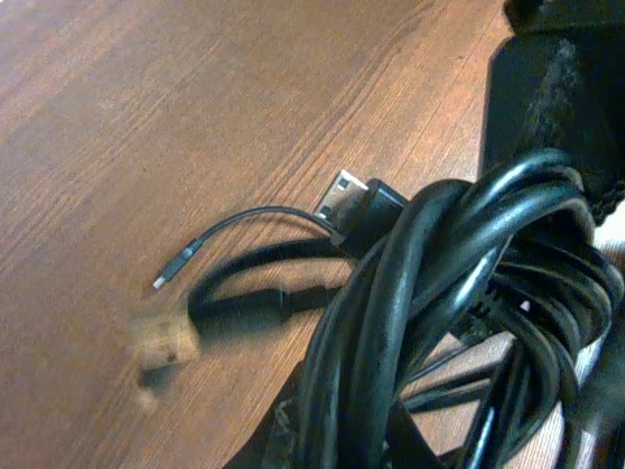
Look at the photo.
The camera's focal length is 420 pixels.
Operator: Give me the depth of the spot at pixel (477, 156). Report lengths in centimeters. Just the number.
Robot: 42.3
Operator: Give me the depth of the spot at pixel (102, 405). Report lengths in centimeters. Just the number.
Robot: 32.7
Operator: Give me the depth of the spot at pixel (27, 128). Report lengths in centimeters. Just the number.
Robot: 43.6
Operator: Give me the depth of the spot at pixel (275, 129). Report lengths in centimeters. Just the number.
Robot: 43.5
Operator: Give me the depth of the spot at pixel (188, 78). Report lengths in centimeters. Just the number.
Robot: 46.3
